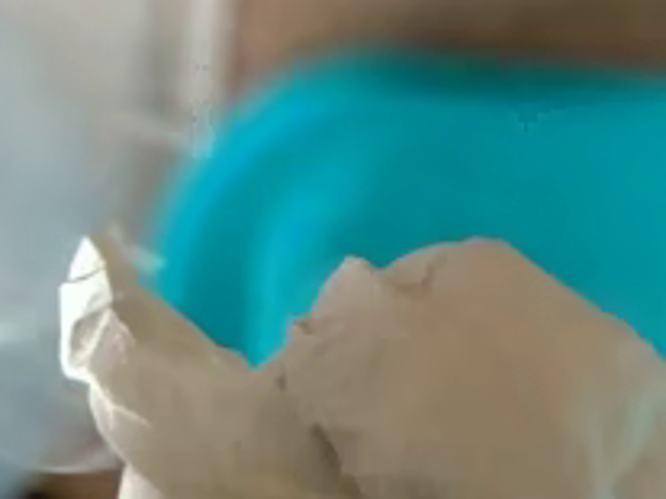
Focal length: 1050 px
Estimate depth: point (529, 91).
7.3 inches.
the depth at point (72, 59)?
8.5 inches.
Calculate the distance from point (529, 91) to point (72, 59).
3.6 inches.
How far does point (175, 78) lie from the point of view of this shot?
8.1 inches.
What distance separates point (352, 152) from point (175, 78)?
1.4 inches.
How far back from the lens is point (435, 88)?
7.5 inches.
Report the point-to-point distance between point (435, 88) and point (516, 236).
1.2 inches.
